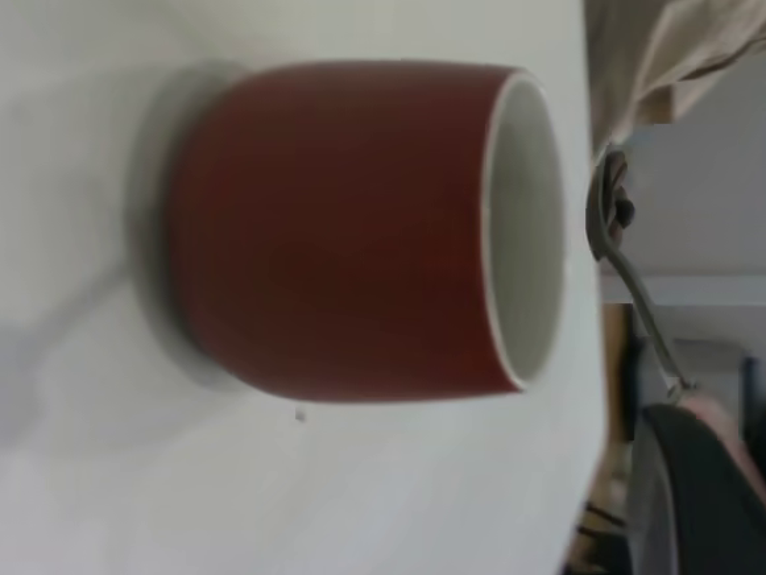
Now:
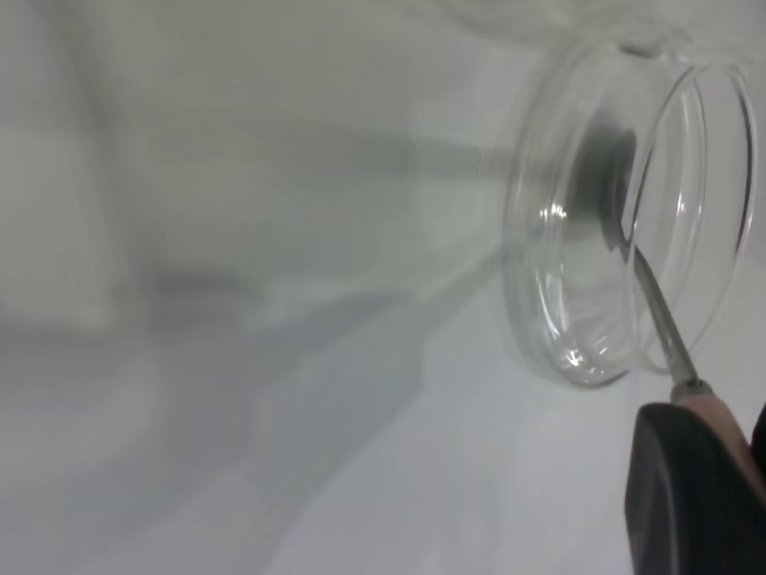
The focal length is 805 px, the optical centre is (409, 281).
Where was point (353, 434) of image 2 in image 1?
out of view
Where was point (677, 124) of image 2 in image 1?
out of view
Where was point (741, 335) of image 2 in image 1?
[182, 504]
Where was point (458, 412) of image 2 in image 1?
out of view
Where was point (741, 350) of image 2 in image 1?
[194, 517]
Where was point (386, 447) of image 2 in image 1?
out of view
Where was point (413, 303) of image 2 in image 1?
out of view
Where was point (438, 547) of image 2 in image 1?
out of view
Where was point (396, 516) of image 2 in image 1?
out of view
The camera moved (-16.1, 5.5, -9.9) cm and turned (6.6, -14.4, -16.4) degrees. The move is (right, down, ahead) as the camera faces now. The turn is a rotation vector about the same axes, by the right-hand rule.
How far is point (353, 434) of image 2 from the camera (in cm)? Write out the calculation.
Match in image 1: out of view, so can't triangulate
Estimated depth: about 15.8 cm
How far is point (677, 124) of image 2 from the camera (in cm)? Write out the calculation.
Match in image 1: out of view, so can't triangulate
Estimated depth: about 24.2 cm
